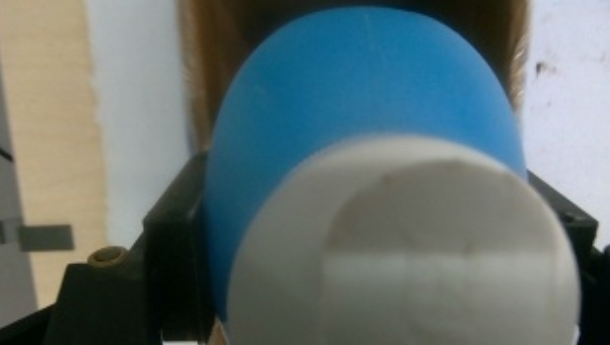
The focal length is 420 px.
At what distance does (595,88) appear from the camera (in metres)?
0.271

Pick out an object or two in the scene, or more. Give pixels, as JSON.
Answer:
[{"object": "bottle", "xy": [363, 142]}]

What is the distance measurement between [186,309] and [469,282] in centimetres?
5.1

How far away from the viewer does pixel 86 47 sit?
301 mm

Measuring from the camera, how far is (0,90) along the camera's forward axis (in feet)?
3.233

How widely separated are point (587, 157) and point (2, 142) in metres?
1.177

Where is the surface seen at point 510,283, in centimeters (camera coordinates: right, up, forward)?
(2.7, -1.5, 5.5)

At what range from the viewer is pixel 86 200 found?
0.325 meters

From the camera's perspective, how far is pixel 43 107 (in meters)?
0.314

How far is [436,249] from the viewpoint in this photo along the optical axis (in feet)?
0.178

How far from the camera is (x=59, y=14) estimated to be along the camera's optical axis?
0.982ft

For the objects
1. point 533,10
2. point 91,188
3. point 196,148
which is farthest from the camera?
point 91,188

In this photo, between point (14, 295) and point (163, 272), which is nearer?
point (163, 272)

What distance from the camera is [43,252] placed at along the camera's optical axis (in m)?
0.337

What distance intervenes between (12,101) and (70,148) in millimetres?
57

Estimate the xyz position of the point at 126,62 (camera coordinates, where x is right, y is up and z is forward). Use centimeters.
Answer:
(-12.5, 7.7, 29.3)

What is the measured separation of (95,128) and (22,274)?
989 mm
